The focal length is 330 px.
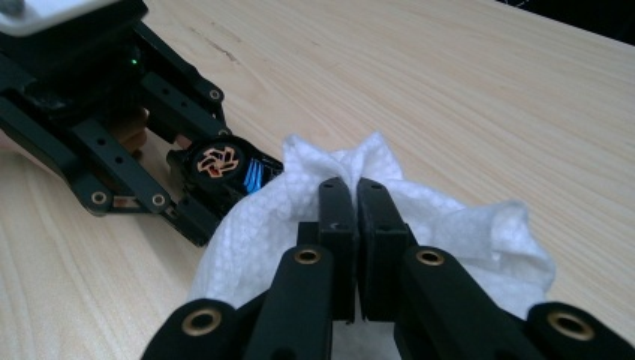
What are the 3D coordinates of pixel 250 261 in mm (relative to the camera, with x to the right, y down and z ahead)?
(-20, 24, 97)

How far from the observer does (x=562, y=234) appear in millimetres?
190

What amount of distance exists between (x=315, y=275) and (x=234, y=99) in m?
0.23

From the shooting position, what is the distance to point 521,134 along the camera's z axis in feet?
0.81

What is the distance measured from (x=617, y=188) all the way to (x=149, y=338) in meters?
0.29

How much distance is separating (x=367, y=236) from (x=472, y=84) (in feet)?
0.88

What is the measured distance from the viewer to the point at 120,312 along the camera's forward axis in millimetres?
157

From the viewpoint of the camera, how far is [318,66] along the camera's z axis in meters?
0.31

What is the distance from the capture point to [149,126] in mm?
193

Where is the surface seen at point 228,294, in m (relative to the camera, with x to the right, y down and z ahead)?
(-0.026, 0.034, 0.095)

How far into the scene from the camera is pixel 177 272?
17.1cm

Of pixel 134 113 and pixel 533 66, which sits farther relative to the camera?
pixel 533 66

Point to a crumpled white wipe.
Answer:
(479,225)

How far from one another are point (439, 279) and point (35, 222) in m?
0.23

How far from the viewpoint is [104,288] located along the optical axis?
0.540 feet

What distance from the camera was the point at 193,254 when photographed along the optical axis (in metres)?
0.18

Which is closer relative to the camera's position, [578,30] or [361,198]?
[361,198]

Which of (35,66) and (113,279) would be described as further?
(113,279)
